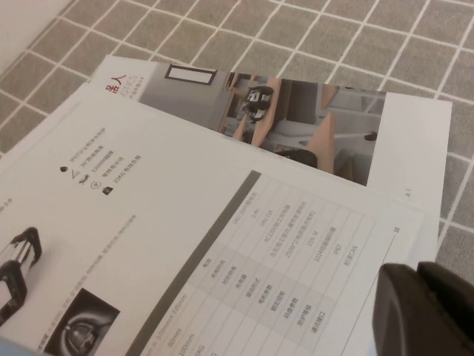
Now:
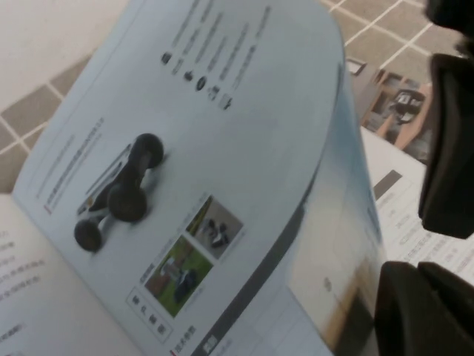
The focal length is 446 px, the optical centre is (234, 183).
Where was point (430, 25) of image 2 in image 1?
[273, 14]
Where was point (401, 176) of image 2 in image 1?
[260, 174]
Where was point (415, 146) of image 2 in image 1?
[270, 140]
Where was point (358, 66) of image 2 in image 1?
[209, 75]
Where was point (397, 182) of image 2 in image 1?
[257, 180]
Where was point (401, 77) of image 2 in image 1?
[249, 76]
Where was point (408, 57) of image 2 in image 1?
[256, 52]
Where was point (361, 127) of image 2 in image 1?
[221, 135]
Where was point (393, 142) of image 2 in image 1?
[250, 142]
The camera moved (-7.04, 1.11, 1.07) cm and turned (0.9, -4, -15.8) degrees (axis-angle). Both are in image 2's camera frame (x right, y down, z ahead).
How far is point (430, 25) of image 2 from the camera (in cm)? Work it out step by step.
In image 1: (273, 14)
Lens distortion: small
Corrected for the turn = (273, 14) rotated by (-0.9, 4, 15.8) degrees = (348, 41)
Parallax in x = 348 - 430 = -82 px
Pixels from centre = 348 - 234 = 114 px
Depth = (focal length * move right - pixels from centre * move ahead) / parallax = (446 * (-7.04) - 114 * 1.07) / (-82) = (-3139.84 - 121.98) / (-82) = -3261.82 / (-82) = 39.8 cm
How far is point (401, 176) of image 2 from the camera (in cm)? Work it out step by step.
In image 1: (260, 174)
Lens distortion: small
Corrected for the turn = (260, 174) rotated by (-0.9, 4, 15.8) degrees = (292, 193)
Parallax in x = 292 - 401 = -109 px
Pixels from centre = 292 - 234 = 58 px
Depth = (focal length * move right - pixels from centre * move ahead) / parallax = (446 * (-7.04) - 58 * 1.07) / (-109) = (-3139.84 - 62.06) / (-109) = -3201.9 / (-109) = 29.4 cm
